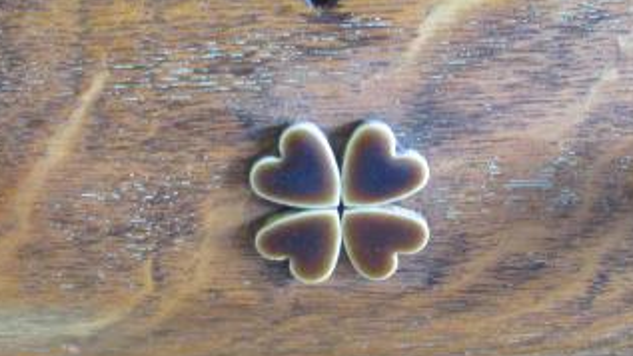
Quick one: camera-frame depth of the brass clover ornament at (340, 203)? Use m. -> 0.376 m
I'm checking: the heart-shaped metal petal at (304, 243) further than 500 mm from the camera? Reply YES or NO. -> NO
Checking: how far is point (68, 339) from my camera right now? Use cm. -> 39.7 cm
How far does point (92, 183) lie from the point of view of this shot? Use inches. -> 14.9 in
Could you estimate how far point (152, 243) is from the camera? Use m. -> 0.385 m
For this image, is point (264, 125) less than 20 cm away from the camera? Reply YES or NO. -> NO
